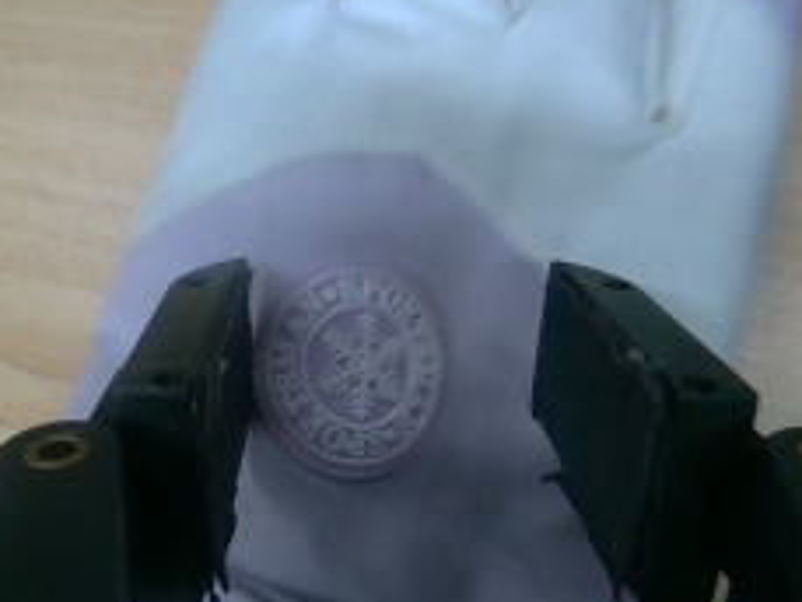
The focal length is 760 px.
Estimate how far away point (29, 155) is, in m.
0.18
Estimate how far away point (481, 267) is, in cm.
10.3
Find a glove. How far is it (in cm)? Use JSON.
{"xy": [488, 103], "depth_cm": 11.3}
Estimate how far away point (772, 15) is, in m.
0.12
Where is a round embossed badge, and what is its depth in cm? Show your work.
Location: (351, 351)
Edge pixels: (350, 271), (350, 477)
Span in pixels = 477 - 271 = 206 px
True span: about 2.7 cm
Depth = focal length * true span / span in pixels = 760 * 2.7 / 206 = 10.0 cm
